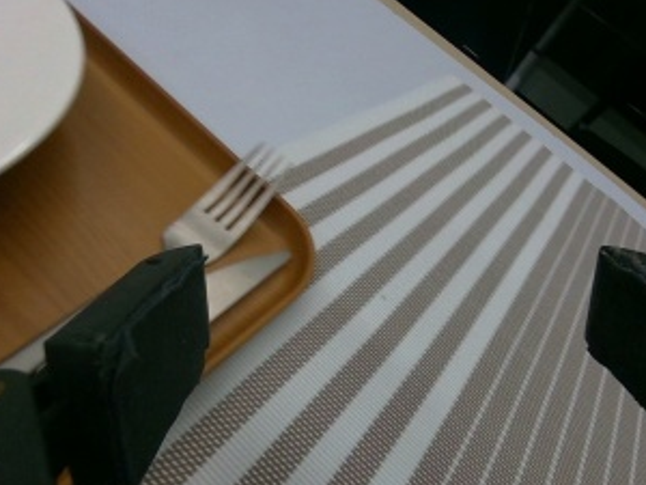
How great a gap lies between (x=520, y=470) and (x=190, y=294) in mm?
170

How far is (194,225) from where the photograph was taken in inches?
7.73

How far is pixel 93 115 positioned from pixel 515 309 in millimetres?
231

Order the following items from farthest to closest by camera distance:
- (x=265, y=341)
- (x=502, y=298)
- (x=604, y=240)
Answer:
(x=604, y=240), (x=502, y=298), (x=265, y=341)

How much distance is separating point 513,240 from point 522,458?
14.0cm

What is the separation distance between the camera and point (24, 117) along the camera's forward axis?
0.510 feet

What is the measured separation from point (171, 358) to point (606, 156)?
3.738ft

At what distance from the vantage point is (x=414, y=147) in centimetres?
31.6

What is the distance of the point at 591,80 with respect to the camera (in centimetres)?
160.6

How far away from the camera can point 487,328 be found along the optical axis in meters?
0.233

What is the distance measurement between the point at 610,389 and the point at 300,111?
237 millimetres

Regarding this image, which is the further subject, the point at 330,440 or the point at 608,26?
the point at 608,26

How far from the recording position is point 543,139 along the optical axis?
1.353 ft

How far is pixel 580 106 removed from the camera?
1.474 meters

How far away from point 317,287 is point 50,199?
0.109 meters

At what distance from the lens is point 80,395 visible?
2.47 inches

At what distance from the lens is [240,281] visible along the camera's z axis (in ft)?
0.607

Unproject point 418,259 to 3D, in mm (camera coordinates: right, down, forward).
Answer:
(51, 9, 245)

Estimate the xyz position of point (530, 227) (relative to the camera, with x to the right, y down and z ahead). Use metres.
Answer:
(0.142, -0.010, 0.309)

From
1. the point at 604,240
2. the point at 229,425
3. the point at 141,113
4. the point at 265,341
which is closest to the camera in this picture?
the point at 229,425

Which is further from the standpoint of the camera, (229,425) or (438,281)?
(438,281)

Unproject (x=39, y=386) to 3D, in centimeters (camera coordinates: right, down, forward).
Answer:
(-3.7, 1.9, 6.5)

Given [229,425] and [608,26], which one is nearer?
[229,425]
